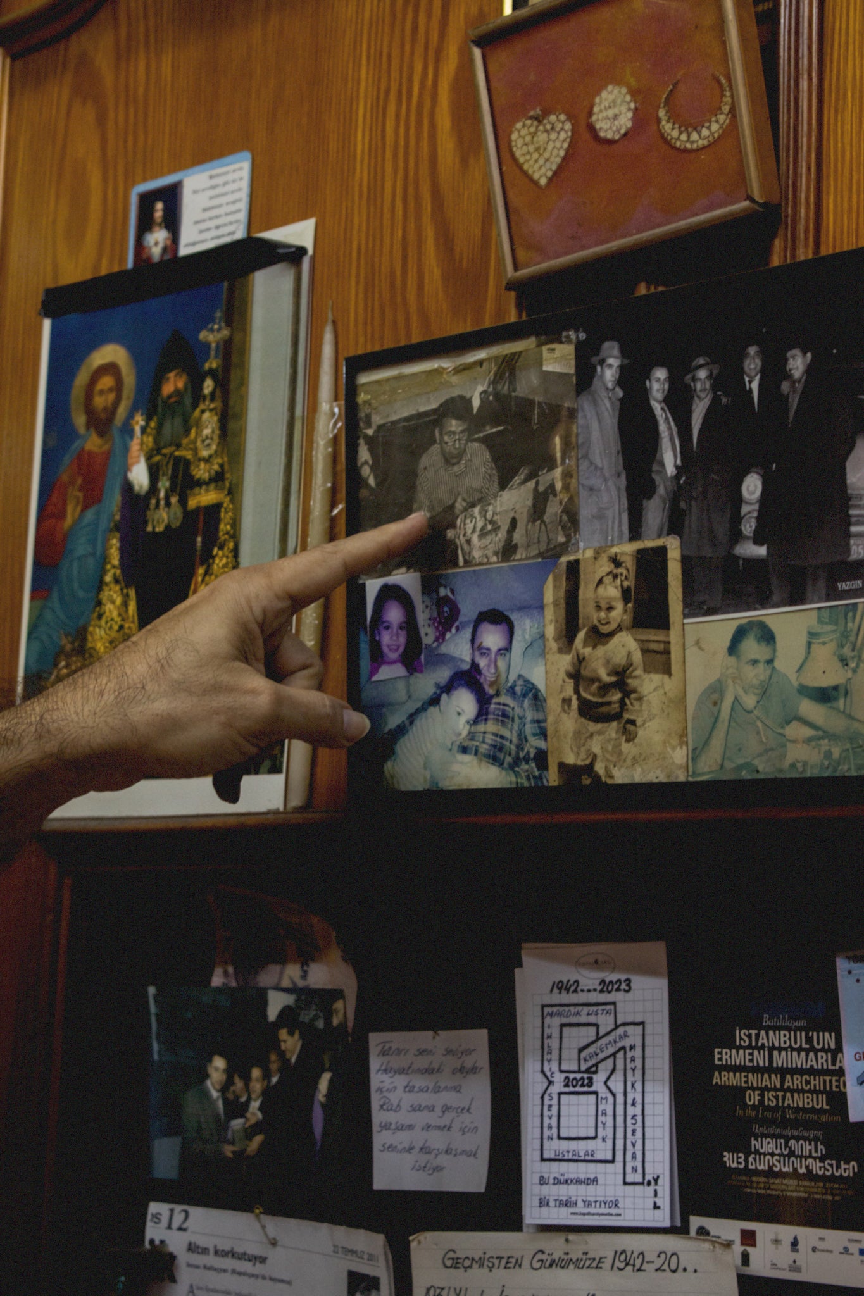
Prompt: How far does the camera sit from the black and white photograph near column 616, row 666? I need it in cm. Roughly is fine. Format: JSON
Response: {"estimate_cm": 85}

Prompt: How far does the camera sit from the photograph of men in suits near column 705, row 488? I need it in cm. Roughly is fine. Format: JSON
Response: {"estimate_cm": 84}

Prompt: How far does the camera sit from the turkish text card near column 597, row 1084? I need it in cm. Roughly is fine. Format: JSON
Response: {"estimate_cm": 88}

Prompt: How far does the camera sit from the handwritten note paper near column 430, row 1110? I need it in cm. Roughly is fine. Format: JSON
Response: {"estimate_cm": 92}

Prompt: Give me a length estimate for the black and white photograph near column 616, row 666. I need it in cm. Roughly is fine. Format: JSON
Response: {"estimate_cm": 12}

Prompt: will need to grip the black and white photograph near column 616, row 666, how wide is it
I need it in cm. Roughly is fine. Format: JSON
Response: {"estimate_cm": 7}

